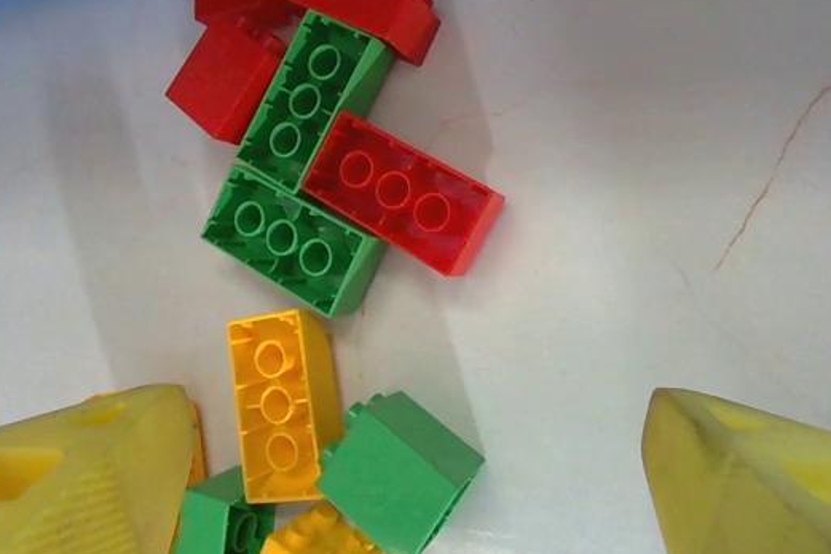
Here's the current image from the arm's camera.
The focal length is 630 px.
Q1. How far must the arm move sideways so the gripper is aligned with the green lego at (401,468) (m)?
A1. 0.005 m left.

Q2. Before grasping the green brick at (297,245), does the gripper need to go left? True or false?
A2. true

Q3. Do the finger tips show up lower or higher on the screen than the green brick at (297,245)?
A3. The finger tips are lower in the image.

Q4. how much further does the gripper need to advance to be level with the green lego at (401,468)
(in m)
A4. Close to 0.064 m.

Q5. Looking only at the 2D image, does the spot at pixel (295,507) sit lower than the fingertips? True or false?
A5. True.

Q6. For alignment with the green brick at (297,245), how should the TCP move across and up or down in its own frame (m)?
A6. It's 0.043 m left and 0.045 m down in the gripper's frame.

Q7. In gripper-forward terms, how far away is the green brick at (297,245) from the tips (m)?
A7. 0.122 m.

